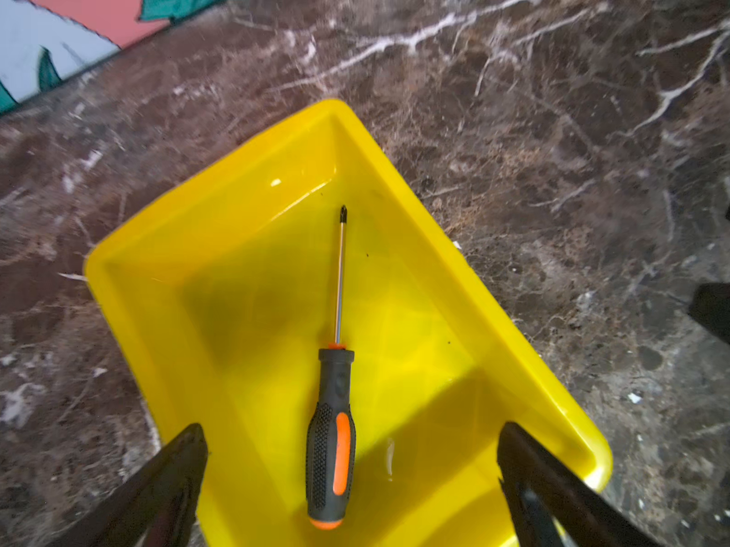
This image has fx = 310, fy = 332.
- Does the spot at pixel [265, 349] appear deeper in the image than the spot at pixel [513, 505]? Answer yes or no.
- yes
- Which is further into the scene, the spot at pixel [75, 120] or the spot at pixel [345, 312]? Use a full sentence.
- As for the spot at pixel [75, 120] and the spot at pixel [345, 312], the farther away is the spot at pixel [75, 120].
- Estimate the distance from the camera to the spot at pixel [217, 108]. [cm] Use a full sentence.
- In camera coordinates, the spot at pixel [217, 108] has a depth of 27.4 centimetres.
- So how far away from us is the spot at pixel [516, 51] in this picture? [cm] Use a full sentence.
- From the lens, the spot at pixel [516, 51] is about 28.8 centimetres away.
